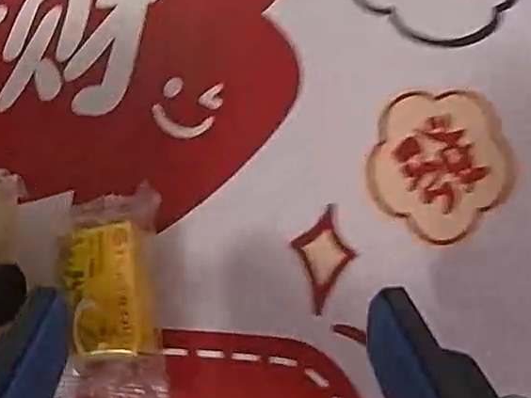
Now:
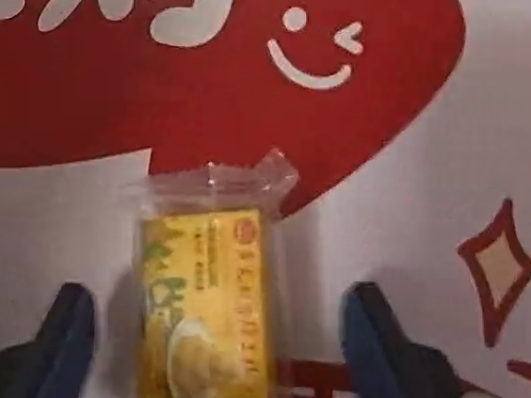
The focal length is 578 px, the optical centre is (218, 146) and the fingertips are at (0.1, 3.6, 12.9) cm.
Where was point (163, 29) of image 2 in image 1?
[81, 104]
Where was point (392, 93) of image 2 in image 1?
[242, 134]
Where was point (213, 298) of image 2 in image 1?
[100, 282]
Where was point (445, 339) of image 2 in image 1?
[280, 310]
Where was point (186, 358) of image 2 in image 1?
[86, 323]
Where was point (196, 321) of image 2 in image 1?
[90, 298]
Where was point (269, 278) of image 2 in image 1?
[142, 270]
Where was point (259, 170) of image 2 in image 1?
[136, 197]
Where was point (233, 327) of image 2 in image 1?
[114, 302]
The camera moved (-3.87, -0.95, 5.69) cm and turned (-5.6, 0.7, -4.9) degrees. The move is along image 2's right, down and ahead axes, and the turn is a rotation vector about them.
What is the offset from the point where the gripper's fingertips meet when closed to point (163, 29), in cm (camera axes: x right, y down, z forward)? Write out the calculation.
In image 1: (81, 104)
Lens distortion: small
With the camera's turn undone = (81, 104) rotated by (5.6, -0.7, 4.9) degrees = (78, 34)
Disparity in x = 78 - 163 = -85 px
Pixels from centre = 78 - 218 = -140 px
Depth = (focal length * move right - pixels from centre * move ahead) / disparity = (578 * (-3.87) - (-140) * 5.69) / (-85) = (-2236.86 - (-796.6)) / (-85) = -1440.26 / (-85) = 16.9 cm
Right of the camera = (x - centre x) * depth / focal length = (163 - 218) * 16.9 / 578 = -1.6 cm
Down from the camera = (y - centre y) * depth / focal length = (29 - 146) * 16.9 / 578 = -3.4 cm
Offset = (right, down, depth) - fingertips = (-1.6, -3.4, 16.9) - (0.1, 3.6, 12.9) = (-1.7, -7.0, 4.0) cm
Between the fingers? no
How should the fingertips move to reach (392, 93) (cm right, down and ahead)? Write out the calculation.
In image 1: (242, 134)
Lens distortion: small
With the camera's turn undone = (242, 134) rotated by (5.6, -0.7, 4.9) degrees = (238, 79)
Disparity in x = 238 - 392 = -154 px
Pixels from centre = 238 - 218 = 20 px
Depth = (focal length * move right - pixels from centre * move ahead) / disparity = (578 * (-3.87) - 20 * 5.69) / (-154) = (-2236.86 - 113.8) / (-154) = -2350.66 / (-154) = 15.3 cm
Right of the camera ≈ 4.8 cm
Down from the camera ≈ -1.5 cm
Offset = (right, down, depth) - fingertips = (4.8, -1.5, 15.3) - (0.1, 3.6, 12.9) = (4.7, -5.1, 2.4) cm
Between the fingers? no
